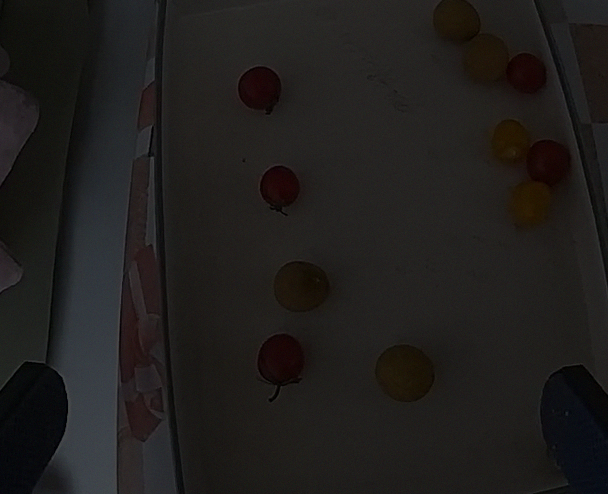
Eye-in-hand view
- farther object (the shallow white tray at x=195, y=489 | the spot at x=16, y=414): shallow white tray at x=195, y=489
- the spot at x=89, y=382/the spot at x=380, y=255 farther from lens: spot at x=89, y=382
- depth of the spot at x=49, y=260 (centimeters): 78.4
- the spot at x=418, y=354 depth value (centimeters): 25.9
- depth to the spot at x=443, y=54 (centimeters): 30.4
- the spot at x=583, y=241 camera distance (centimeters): 26.6
